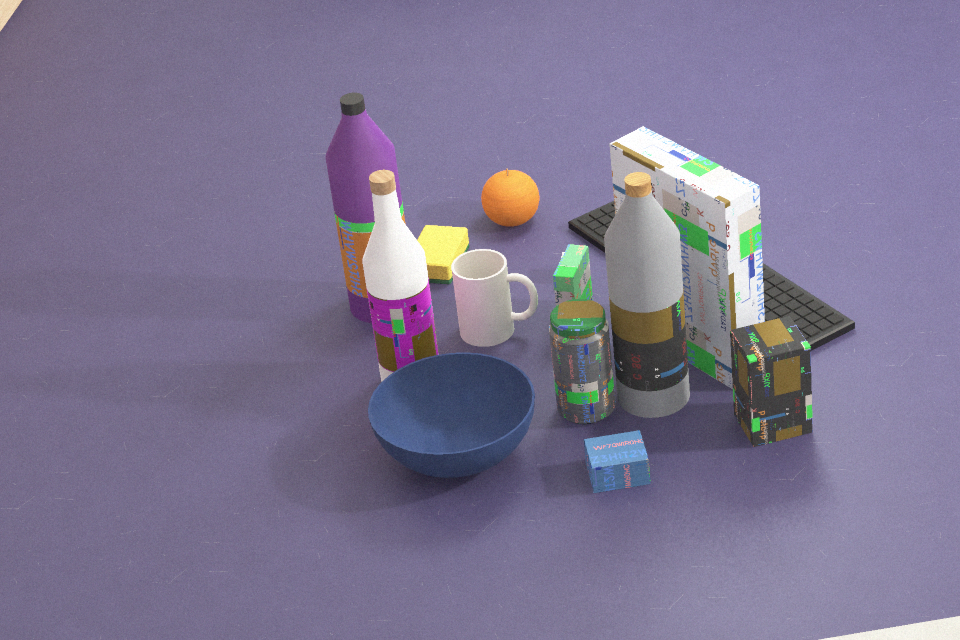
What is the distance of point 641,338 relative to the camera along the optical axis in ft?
8.919

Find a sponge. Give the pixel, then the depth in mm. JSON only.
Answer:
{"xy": [442, 250], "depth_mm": 3077}

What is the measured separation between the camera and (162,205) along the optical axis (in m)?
3.306

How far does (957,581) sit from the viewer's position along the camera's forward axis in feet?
8.182

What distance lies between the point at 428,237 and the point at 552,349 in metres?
0.420

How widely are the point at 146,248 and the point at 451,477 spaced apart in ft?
2.394

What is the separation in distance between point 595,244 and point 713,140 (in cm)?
30.9

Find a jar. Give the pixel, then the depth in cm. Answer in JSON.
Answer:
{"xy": [582, 361], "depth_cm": 272.6}

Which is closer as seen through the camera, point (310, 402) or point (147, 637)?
point (147, 637)

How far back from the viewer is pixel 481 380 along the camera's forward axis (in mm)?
2810

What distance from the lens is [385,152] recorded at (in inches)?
113.68

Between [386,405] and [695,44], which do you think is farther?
[695,44]

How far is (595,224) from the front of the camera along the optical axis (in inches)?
122.71

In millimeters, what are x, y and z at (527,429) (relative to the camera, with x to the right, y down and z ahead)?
(56, 128, 2707)

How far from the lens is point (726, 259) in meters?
2.704

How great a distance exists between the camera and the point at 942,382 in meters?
2.783

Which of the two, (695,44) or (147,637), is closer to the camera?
(147,637)

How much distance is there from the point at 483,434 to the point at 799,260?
0.526m

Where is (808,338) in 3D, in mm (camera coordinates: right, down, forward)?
(406, 23, 2860)
